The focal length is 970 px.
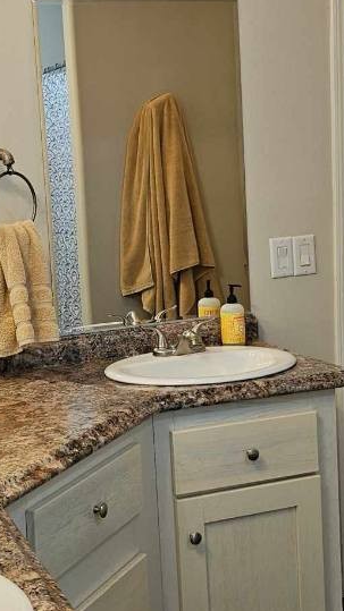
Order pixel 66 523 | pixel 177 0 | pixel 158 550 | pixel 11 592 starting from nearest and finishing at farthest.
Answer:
pixel 11 592
pixel 66 523
pixel 158 550
pixel 177 0

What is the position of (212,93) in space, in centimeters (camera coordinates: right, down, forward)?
(12, -62, 283)

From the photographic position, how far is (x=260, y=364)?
8.72ft

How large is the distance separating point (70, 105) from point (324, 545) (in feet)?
4.46

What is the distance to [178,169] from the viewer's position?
282cm

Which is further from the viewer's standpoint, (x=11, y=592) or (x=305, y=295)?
(x=305, y=295)

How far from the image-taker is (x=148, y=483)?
2.27 m

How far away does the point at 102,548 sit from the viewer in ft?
6.76

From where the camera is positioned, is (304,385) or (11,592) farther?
(304,385)

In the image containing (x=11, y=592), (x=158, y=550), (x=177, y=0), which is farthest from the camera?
(x=177, y=0)

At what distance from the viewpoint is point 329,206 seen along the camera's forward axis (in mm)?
3023

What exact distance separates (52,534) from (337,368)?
37.3 inches

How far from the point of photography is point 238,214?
9.53 feet

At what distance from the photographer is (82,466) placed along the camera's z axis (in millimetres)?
1970

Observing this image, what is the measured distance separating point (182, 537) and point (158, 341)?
590 millimetres

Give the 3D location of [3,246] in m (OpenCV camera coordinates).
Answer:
(-0.43, -0.15, 2.46)

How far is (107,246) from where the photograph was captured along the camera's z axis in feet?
9.02

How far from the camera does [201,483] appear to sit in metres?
2.35

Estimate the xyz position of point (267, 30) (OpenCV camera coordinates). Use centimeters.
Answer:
(28, -82, 288)

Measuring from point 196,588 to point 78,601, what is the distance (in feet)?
1.57

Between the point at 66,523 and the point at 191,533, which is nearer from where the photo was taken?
the point at 66,523

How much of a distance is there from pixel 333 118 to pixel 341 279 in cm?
50

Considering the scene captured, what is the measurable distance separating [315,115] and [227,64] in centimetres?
33
